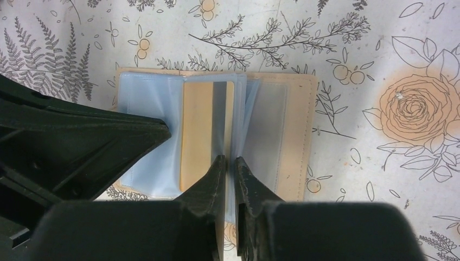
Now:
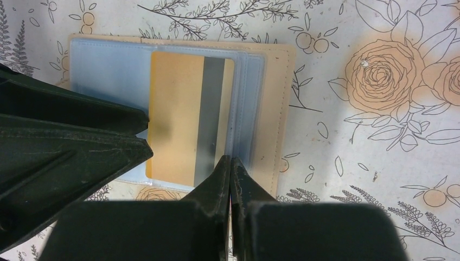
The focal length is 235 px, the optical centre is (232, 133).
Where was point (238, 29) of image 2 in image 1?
[279, 59]
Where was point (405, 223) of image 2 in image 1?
[437, 253]
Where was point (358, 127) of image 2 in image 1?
[390, 155]
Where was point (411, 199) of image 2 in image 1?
[445, 229]
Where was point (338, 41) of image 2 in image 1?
[374, 74]
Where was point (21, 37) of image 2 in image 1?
[86, 58]
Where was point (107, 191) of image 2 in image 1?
[147, 198]
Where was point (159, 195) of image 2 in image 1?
hidden
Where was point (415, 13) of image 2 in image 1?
[451, 51]
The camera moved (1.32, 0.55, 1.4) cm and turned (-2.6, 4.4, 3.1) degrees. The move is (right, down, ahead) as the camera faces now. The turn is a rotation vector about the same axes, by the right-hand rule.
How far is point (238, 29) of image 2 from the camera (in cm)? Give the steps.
Match in image 1: (279, 59)
Lens distortion: small
Corrected for the turn = (279, 59) rotated by (2.6, -4.4, -3.1) degrees = (257, 46)
Disparity in x = 257 - 238 = 19 px
Pixels from centre = 257 - 232 = 25 px
Depth = (focal length * move right - pixels from centre * move ahead) / disparity = (235 * 1.32 - 25 * 1.4) / 19 = (310.2 - 35) / 19 = 275.2 / 19 = 14.5 cm
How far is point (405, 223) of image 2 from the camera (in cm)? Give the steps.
Match in image 1: (437, 253)
Lens distortion: small
Corrected for the turn = (437, 253) rotated by (2.6, -4.4, -3.1) degrees = (409, 223)
Disparity in x = 409 - 405 = 4 px, too small to triangulate
Depth by eye ~ 14.2 cm
